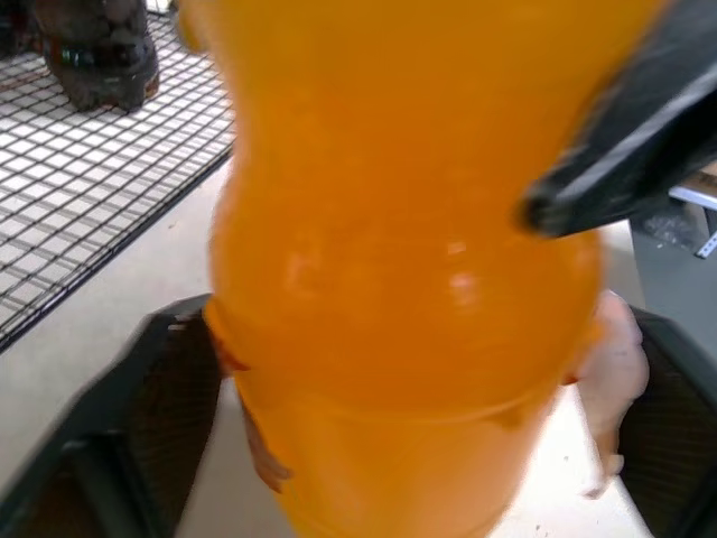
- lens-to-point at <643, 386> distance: 2.7 in
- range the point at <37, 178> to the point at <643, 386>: 10.7 in
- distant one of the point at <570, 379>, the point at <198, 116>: the point at <198, 116>
